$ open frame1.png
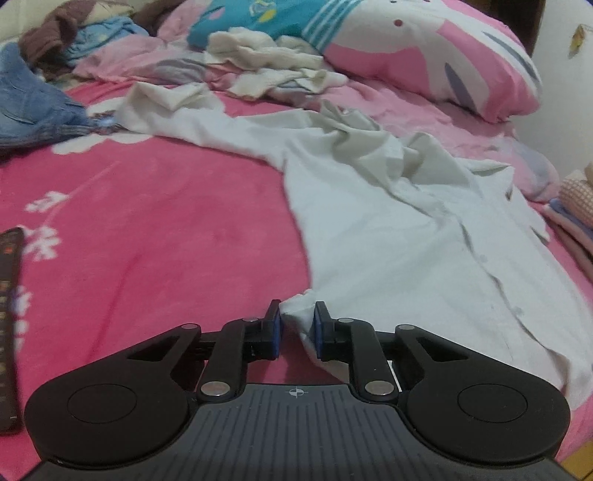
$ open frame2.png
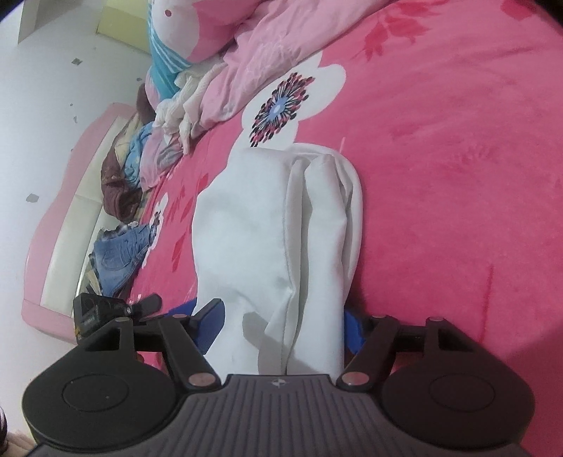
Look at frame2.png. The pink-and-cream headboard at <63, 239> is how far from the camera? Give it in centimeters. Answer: 103.0
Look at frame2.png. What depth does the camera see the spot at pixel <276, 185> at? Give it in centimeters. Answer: 14.1
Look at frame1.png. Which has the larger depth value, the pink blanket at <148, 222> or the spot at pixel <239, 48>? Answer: spot at pixel <239, 48>
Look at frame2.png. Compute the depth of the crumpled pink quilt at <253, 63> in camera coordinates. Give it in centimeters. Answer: 38.2
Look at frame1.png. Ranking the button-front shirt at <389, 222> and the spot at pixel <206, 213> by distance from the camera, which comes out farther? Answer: button-front shirt at <389, 222>
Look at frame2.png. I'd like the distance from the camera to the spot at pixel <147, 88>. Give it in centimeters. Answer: 104.5
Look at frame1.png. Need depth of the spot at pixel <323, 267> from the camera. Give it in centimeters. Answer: 20.2
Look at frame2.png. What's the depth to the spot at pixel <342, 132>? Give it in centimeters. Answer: 20.8
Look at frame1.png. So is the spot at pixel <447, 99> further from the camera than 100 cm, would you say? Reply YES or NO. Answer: NO
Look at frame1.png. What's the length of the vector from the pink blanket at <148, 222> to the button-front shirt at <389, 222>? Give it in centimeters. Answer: 22.2
